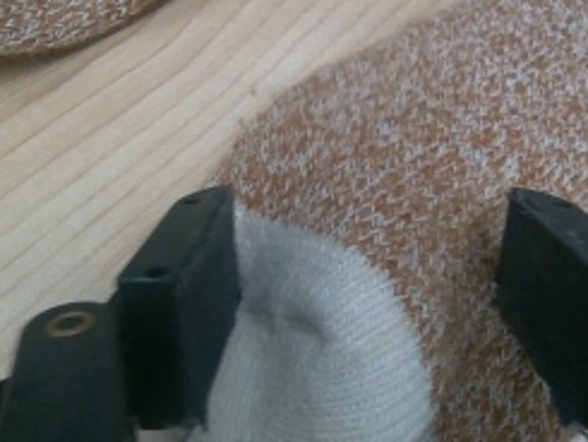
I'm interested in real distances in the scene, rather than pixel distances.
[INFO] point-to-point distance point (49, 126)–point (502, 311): 11.1 cm.
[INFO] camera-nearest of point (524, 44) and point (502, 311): Point (502, 311).
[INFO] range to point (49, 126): 13.0 cm.
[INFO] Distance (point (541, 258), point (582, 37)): 7.9 cm.
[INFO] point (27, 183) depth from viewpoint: 12.3 cm.
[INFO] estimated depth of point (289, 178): 11.4 cm.
